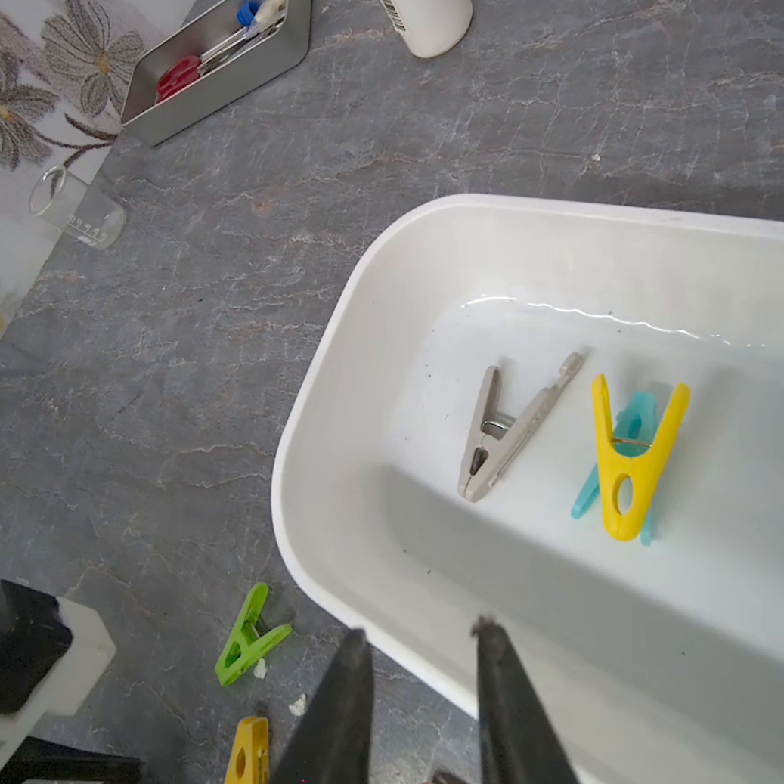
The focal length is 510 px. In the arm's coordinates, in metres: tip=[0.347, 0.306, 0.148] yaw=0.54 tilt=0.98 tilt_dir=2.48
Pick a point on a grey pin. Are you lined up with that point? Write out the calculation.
Grey pin: pixel (509, 432)
Spot straight below the gripper: (569, 640)
Error right in the image ≈ -0.013 m
Error up in the image ≈ 0.077 m
Image right, in the arm's axes = (cos(yaw), sin(yaw)) = (cos(0.54), sin(0.54)) = (0.858, 0.514)
Image up, in the arm's axes = (-sin(yaw), cos(yaw)) = (-0.514, 0.858)
Move = error right × image right + error up × image up = -0.013 × (0.858, 0.514) + 0.077 × (-0.514, 0.858) = (-0.051, 0.059) m
Goal = tip + move = (0.347, 0.306) + (-0.051, 0.059) = (0.296, 0.365) m
Length of the move = √((-0.051)² + 0.059²) = 0.078 m
Lined up (within 0.02 m)? 0.078 ≥ 0.02, so no
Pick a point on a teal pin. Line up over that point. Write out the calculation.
Teal pin: pixel (587, 495)
Spot straight below the gripper: (569, 640)
Error right in the image ≈ 0.014 m
Error up in the image ≈ 0.051 m
Image right, in the arm's axes = (cos(yaw), sin(yaw)) = (cos(0.54), sin(0.54)) = (0.858, 0.514)
Image up, in the arm's axes = (-sin(yaw), cos(yaw)) = (-0.514, 0.858)
Move = error right × image right + error up × image up = 0.014 × (0.858, 0.514) + 0.051 × (-0.514, 0.858) = (-0.014, 0.051) m
Goal = tip + move = (0.347, 0.306) + (-0.014, 0.051) = (0.333, 0.357) m
Length of the move = √((-0.014)² + 0.051²) = 0.053 m
Lined up already (within 0.02 m)? 0.053 ≥ 0.02, so no
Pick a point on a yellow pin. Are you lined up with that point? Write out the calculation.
Yellow pin: pixel (633, 465)
Spot straight below the gripper: (569, 640)
Error right in the image ≈ 0.034 m
Error up in the image ≈ 0.055 m
Image right, in the arm's axes = (cos(yaw), sin(yaw)) = (cos(0.54), sin(0.54)) = (0.858, 0.514)
Image up, in the arm's axes = (-sin(yaw), cos(yaw)) = (-0.514, 0.858)
Move = error right × image right + error up × image up = 0.034 × (0.858, 0.514) + 0.055 × (-0.514, 0.858) = (0.001, 0.065) m
Goal = tip + move = (0.347, 0.306) + (0.001, 0.065) = (0.348, 0.371) m
Length of the move = √(0.001² + 0.065²) = 0.065 m
Lined up (within 0.02 m)? 0.065 ≥ 0.02, so no
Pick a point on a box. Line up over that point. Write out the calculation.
Box: pixel (305, 416)
Spot straight below the gripper: (569, 640)
Error right in the image ≈ -0.089 m
Error up in the image ≈ 0.080 m
Image right, in the arm's axes = (cos(yaw), sin(yaw)) = (cos(0.54), sin(0.54)) = (0.858, 0.514)
Image up, in the arm's axes = (-sin(yaw), cos(yaw)) = (-0.514, 0.858)
Move = error right × image right + error up × image up = -0.089 × (0.858, 0.514) + 0.080 × (-0.514, 0.858) = (-0.117, 0.023) m
Goal = tip + move = (0.347, 0.306) + (-0.117, 0.023) = (0.230, 0.329) m
Length of the move = √((-0.117)² + 0.023²) = 0.119 m
Lined up already (within 0.02 m)? 0.119 ≥ 0.02, so no
